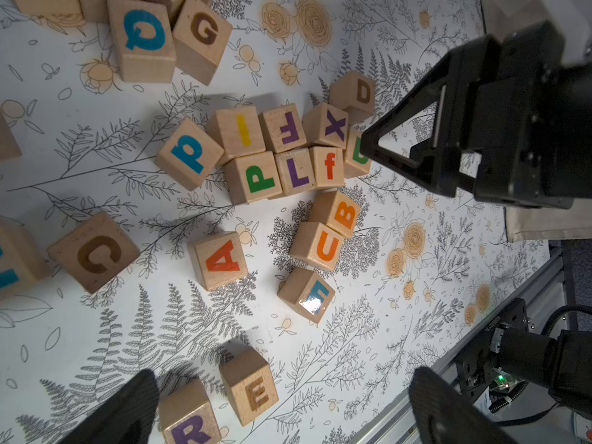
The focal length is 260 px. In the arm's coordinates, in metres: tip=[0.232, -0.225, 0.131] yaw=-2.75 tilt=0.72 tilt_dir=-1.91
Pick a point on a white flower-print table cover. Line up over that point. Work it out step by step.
White flower-print table cover: pixel (9, 373)
Spot straight below the gripper: (203, 309)
Gap right in the picture ≈ -0.103 m
Gap up in the picture ≈ -0.020 m
Picture right, in the arm's axes = (cos(yaw), sin(yaw)) = (cos(-2.75), sin(-2.75)) = (-0.924, -0.382)
Picture up, in the arm's axes = (-sin(yaw), cos(yaw)) = (0.382, -0.924)
Move = gap right × picture right + gap up × picture up = -0.103 × (-0.924, -0.382) + (-0.020) × (0.382, -0.924) = (0.088, 0.058) m
New position = tip + move = (0.232, -0.225) + (0.088, 0.058) = (0.320, -0.167) m
Distance to move = √(0.088² + 0.058²) = 0.105 m
Lined up before moving (within 0.02 m)? 0.105 ≥ 0.02, so no
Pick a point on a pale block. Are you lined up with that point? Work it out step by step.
Pale block: pixel (317, 242)
Spot straight below the gripper: (203, 309)
Gap right in the picture ≈ 0.080 m
Gap up in the picture ≈ 0.046 m
Picture right, in the arm's axes = (cos(yaw), sin(yaw)) = (cos(-2.75), sin(-2.75)) = (-0.924, -0.382)
Picture up, in the arm's axes = (-sin(yaw), cos(yaw)) = (0.382, -0.924)
Move = gap right × picture right + gap up × picture up = 0.080 × (-0.924, -0.382) + 0.046 × (0.382, -0.924) = (-0.056, -0.073) m
New position = tip + move = (0.232, -0.225) + (-0.056, -0.073) = (0.176, -0.298) m
Distance to move = √((-0.056)² + (-0.073)²) = 0.092 m
Lined up (within 0.02 m)? 0.092 ≥ 0.02, so no
